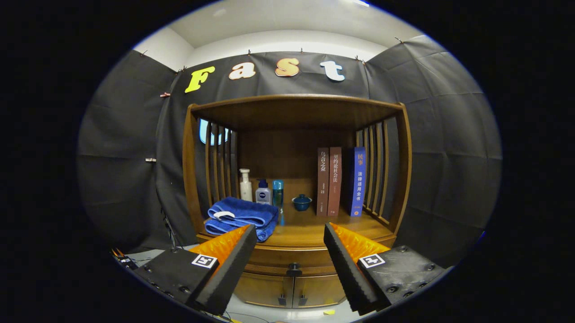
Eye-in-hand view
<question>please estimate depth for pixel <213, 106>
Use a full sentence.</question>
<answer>In this image, the depth of pixel <213, 106> is roughly 29.1 centimeters.</answer>
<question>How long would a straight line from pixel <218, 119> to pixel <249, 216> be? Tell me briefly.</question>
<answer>The 3D distance between pixel <218, 119> and pixel <249, 216> comes to 34.0 centimeters.</answer>
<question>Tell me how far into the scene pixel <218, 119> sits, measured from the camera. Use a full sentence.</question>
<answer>Relative to the camera, pixel <218, 119> sits at a depth of 39.5 centimeters.</answer>
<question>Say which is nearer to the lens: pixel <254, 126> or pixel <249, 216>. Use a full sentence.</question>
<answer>When pixel <254, 126> and pixel <249, 216> are compared by distance to the camera, the closer is pixel <249, 216>.</answer>
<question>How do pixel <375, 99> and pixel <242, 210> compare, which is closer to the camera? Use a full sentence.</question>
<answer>Pixel <375, 99> and pixel <242, 210> differ in depth, and the closer of them is pixel <242, 210>.</answer>
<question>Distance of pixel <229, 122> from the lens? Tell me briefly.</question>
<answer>Pixel <229, 122> appears at a camera distance of 44.9 centimeters.</answer>
